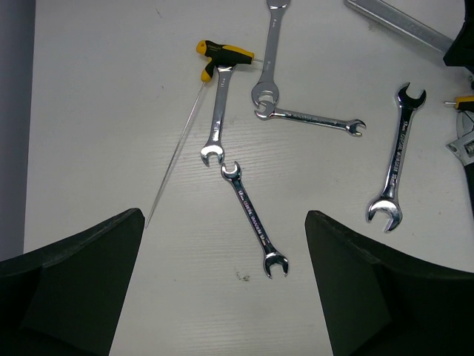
Relative to the gripper, is the short silver wrench at pixel (212, 147) on the right?
Nope
jaws right of the small wrench at pixel (272, 111)?
Nope
